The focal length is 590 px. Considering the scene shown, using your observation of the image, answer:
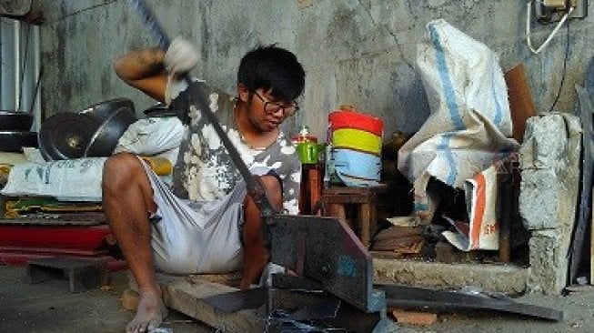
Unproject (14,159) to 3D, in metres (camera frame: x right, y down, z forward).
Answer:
(-3.18, -0.08, 6.61)

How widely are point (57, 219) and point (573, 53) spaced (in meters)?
4.08

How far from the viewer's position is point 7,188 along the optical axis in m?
5.84

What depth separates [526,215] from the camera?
293 cm

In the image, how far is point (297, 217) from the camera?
202 cm

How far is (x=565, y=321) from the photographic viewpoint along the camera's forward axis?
96.2 inches

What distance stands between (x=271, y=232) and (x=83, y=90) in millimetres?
6683

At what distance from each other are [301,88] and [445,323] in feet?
3.96

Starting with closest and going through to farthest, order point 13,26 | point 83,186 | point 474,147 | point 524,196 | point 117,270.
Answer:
point 524,196 → point 474,147 → point 117,270 → point 83,186 → point 13,26

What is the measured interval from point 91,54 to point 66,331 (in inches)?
238

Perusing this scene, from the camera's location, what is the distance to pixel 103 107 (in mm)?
6648

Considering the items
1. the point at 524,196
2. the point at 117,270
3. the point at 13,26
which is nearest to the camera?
the point at 524,196

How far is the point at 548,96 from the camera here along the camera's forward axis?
374cm

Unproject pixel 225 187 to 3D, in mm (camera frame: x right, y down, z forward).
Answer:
(-363, 108, 2973)

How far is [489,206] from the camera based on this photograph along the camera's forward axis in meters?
3.14

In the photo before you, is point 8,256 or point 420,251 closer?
point 420,251

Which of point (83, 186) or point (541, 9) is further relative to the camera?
point (83, 186)

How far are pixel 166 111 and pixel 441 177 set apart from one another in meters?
3.05

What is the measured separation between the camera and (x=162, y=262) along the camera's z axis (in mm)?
2914

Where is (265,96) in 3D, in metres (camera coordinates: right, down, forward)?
(-0.14, -0.32, 2.68)

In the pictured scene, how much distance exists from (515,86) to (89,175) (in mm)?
3636

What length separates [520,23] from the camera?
3.85m

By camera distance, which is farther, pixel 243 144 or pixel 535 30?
pixel 535 30
